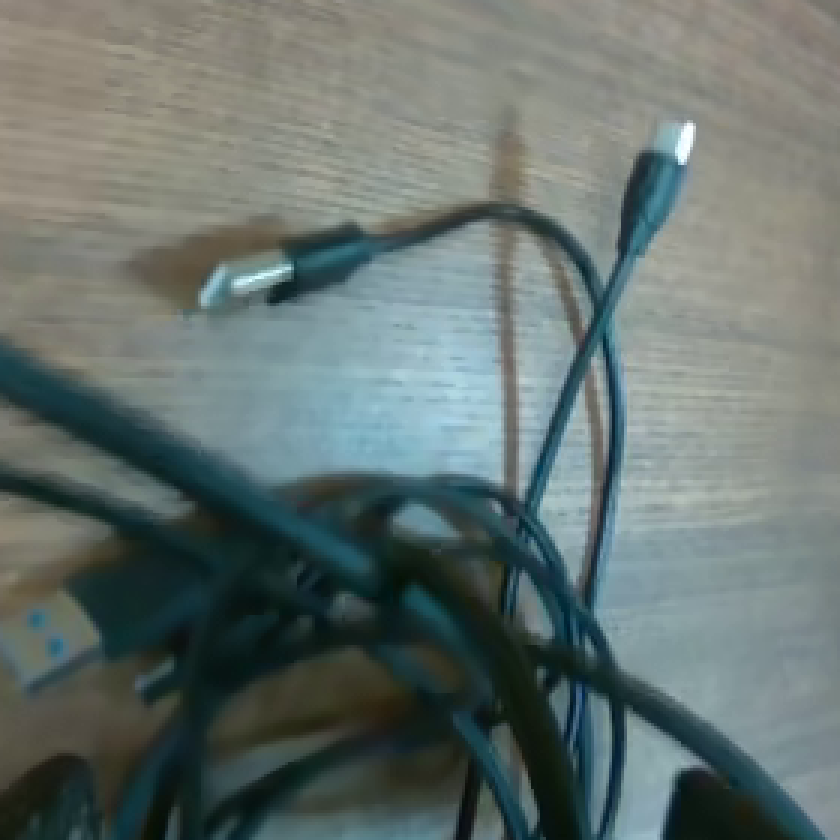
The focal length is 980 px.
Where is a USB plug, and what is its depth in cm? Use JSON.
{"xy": [46, 640], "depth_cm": 15.4}
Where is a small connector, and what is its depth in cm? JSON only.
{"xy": [664, 148], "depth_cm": 24.1}
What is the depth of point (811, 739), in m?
0.320
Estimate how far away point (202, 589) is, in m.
0.167
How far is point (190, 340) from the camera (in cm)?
16.5
